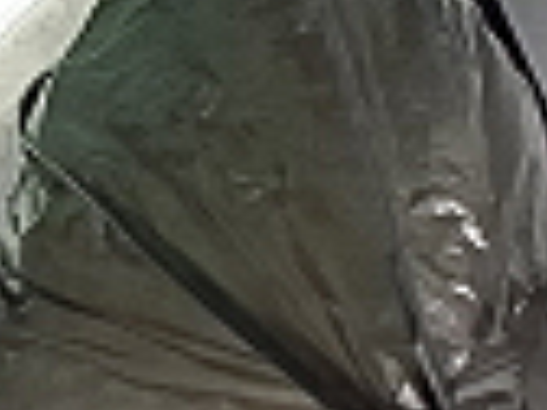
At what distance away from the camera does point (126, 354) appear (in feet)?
0.568

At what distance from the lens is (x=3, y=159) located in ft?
2.363

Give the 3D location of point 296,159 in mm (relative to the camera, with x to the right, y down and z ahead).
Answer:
(6, -13, 161)

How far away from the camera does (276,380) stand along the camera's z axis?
16.2cm

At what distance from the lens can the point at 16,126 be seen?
0.721 metres

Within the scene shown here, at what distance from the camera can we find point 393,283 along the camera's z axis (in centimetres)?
14.2

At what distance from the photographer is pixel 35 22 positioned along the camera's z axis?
74.1 cm

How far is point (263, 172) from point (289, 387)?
5.8 cm

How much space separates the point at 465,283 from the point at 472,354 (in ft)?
0.057

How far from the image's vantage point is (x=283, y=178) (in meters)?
0.159

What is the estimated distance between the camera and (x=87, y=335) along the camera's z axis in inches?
7.00

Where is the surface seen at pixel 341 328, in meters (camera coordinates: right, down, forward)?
(0.016, 0.029, 0.141)

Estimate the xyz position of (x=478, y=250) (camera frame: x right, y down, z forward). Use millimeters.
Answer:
(54, 12, 155)

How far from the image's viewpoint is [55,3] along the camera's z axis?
74.7cm
